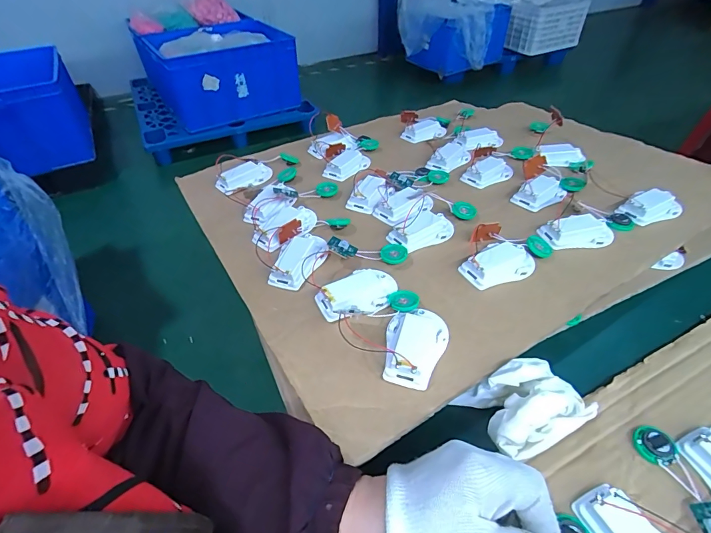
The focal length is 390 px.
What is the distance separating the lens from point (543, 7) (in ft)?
7.18

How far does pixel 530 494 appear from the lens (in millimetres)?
225

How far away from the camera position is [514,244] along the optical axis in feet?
1.34

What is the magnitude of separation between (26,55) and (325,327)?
6.990ft

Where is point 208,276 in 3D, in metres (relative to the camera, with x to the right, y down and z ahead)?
(-0.714, 0.047, 1.875)

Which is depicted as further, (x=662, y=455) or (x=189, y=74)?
(x=189, y=74)

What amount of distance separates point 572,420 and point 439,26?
100.63 inches

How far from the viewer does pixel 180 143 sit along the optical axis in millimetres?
2088

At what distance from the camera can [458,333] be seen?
1.157 ft

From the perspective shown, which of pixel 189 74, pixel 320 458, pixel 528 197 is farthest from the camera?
pixel 189 74

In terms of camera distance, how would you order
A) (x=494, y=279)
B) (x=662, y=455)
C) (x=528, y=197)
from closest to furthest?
1. (x=662, y=455)
2. (x=494, y=279)
3. (x=528, y=197)

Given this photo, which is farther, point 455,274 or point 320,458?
point 455,274

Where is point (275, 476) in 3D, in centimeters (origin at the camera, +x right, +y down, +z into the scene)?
(-5.0, 13.2, 24.4)

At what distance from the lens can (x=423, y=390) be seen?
0.31m

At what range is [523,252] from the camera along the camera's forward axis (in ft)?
1.33

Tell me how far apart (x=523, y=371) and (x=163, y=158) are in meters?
2.29

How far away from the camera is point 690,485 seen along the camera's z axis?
27.4 cm

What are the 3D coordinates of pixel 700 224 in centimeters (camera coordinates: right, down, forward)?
(38.2, -4.6, 42.9)

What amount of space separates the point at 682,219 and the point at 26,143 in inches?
86.51

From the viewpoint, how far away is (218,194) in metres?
0.54

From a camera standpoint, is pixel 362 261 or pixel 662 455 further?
pixel 362 261

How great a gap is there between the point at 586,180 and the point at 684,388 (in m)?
0.27

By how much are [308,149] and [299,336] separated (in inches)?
14.25
